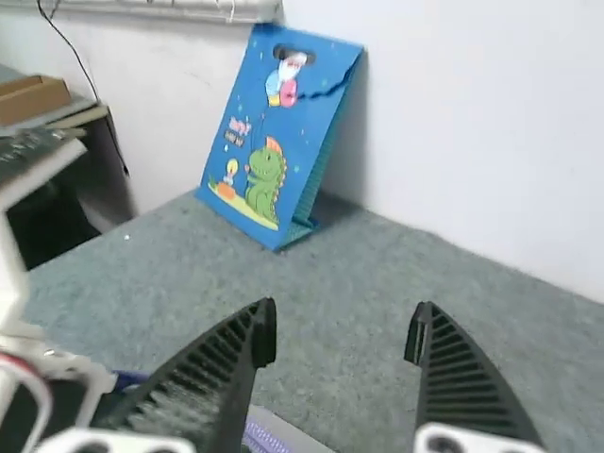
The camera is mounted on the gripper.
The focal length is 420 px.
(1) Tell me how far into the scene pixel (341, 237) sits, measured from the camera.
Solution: 544 millimeters.
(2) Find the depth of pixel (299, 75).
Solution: 526 millimeters.
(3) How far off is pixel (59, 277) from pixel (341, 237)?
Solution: 358 millimeters.
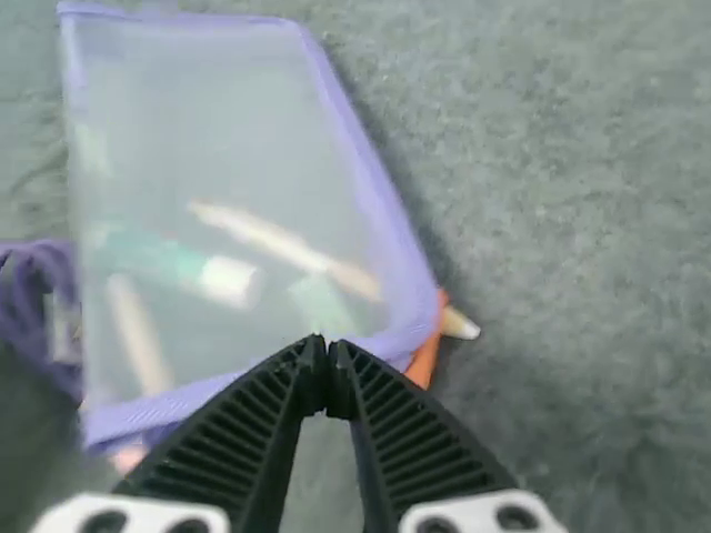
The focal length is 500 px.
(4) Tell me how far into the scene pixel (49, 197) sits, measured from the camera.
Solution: 254 millimeters.
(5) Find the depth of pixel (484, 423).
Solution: 195 millimeters.
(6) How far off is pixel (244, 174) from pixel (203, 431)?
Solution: 176 millimeters.
